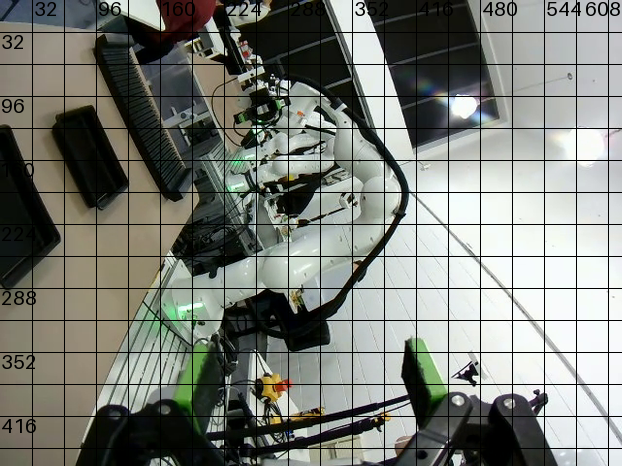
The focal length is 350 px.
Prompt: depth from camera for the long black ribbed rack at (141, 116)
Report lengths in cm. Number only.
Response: 80

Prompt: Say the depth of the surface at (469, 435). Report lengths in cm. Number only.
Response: 9

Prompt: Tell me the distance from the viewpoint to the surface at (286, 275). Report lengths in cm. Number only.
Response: 92

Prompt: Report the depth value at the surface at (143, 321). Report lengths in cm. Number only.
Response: 79

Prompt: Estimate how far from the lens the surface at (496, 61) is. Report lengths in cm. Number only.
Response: 412

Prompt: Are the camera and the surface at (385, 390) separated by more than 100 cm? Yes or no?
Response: yes

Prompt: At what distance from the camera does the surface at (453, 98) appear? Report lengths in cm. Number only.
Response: 458

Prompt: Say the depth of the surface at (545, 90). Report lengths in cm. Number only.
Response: 342

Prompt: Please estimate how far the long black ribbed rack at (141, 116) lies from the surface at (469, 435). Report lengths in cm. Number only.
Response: 94

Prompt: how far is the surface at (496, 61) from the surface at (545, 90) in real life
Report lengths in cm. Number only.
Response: 102

